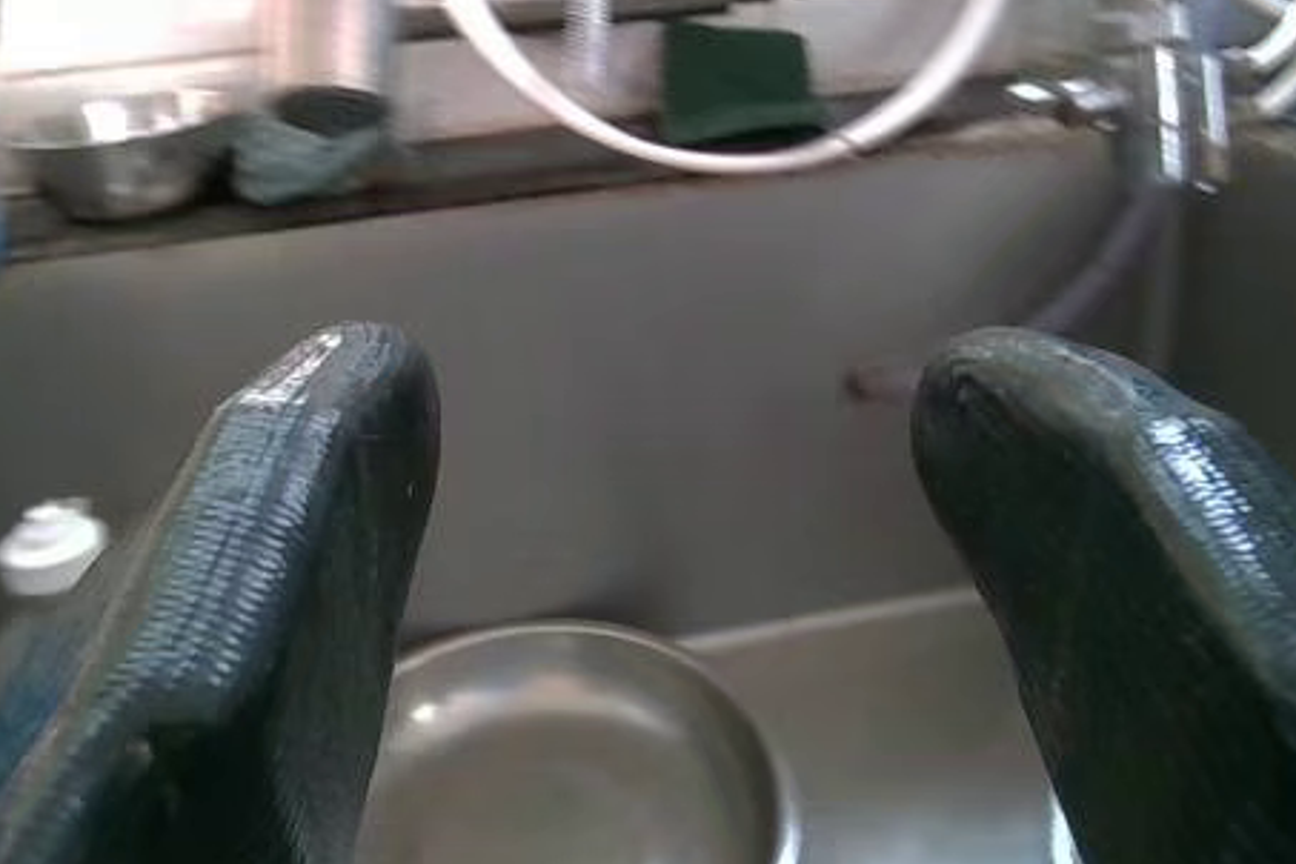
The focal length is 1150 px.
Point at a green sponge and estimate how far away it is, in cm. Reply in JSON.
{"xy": [736, 84], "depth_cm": 45.9}
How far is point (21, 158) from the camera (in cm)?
40.9
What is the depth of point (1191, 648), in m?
0.063
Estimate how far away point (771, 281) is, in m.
0.445
